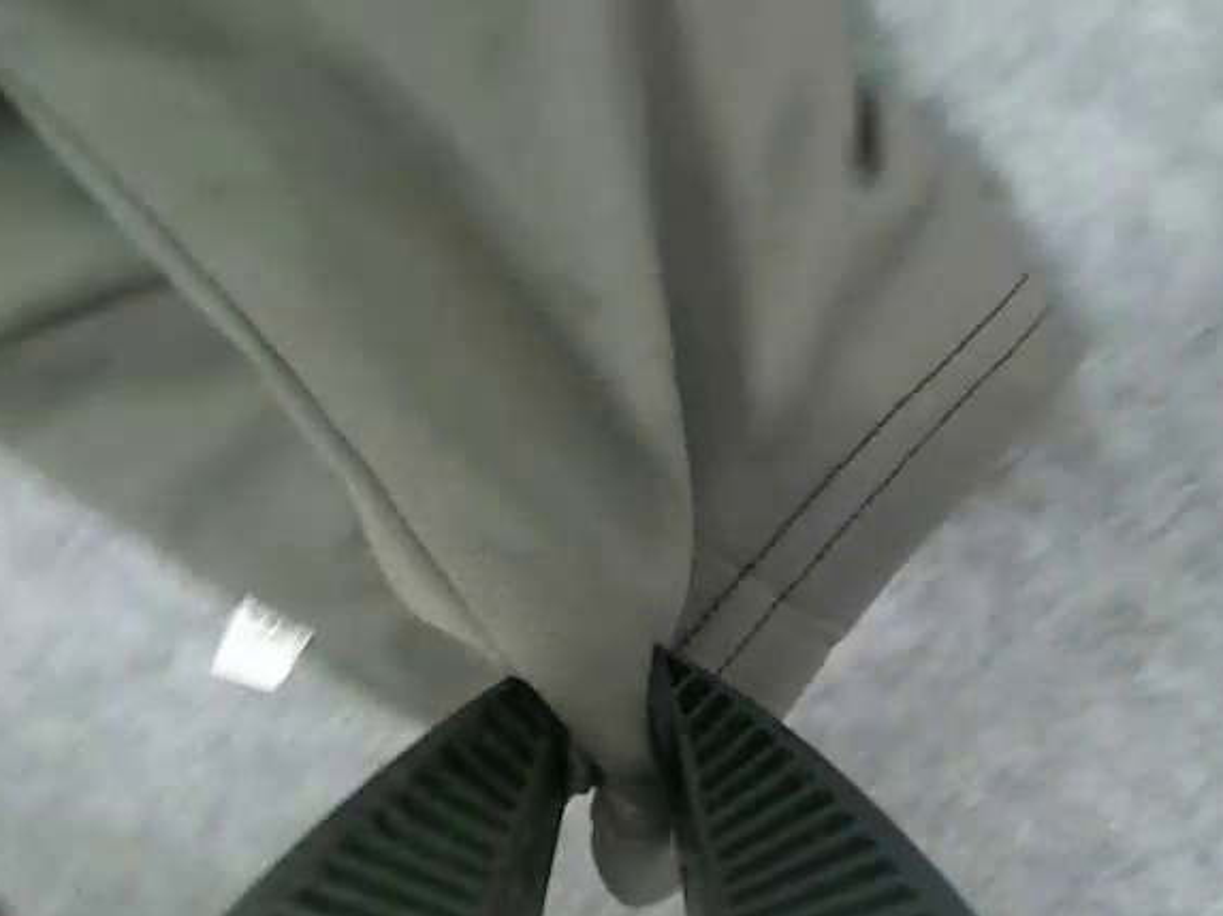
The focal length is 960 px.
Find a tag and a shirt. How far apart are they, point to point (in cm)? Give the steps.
Tag: at (259, 643), depth ≈ 21.5 cm
Shirt: at (521, 321), depth ≈ 15.2 cm
Offset across the image ≈ 9.1 cm
Depth offset = 21.5 - 15.2 = 6.3 cm
Straight-line distance = √(offset across the image² + depth offset²) = √(9.1² + 6.3²) = 11.1 cm
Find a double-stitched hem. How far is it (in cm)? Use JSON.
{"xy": [897, 460], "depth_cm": 18.8}
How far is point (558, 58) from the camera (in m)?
0.15
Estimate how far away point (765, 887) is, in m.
0.09
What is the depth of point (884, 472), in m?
0.19
